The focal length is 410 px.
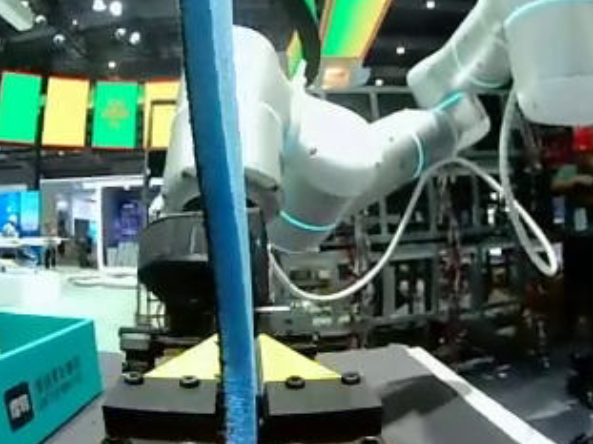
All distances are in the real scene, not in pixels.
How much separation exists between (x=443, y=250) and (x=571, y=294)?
1265 mm

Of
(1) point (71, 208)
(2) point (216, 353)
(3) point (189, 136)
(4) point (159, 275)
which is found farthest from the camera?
(1) point (71, 208)

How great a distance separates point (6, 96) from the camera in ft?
19.13

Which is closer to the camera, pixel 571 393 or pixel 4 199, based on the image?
pixel 571 393

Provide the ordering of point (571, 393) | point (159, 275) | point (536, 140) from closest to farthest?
1. point (159, 275)
2. point (571, 393)
3. point (536, 140)

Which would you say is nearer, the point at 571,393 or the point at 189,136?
the point at 189,136

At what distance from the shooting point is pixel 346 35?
240.48 inches

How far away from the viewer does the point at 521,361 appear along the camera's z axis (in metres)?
2.46

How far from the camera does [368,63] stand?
7082 millimetres

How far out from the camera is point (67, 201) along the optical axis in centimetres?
617.7

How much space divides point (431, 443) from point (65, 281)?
20.385 ft

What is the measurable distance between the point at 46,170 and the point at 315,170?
24.736ft

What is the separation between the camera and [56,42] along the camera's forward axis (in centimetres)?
590.8

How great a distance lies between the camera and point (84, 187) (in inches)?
250.69

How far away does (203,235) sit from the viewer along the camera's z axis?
0.669 ft

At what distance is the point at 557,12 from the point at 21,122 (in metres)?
8.04

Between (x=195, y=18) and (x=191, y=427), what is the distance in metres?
0.08

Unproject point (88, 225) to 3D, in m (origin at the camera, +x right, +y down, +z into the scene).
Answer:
(-3.548, 0.111, 6.289)

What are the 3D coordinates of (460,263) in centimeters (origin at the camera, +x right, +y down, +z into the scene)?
(100.1, 26.6, 231.7)

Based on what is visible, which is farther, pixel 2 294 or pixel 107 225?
pixel 107 225

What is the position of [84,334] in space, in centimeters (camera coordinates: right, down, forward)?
(-34.3, 19.2, 58.3)

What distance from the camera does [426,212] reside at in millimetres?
2388

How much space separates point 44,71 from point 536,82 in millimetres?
8331
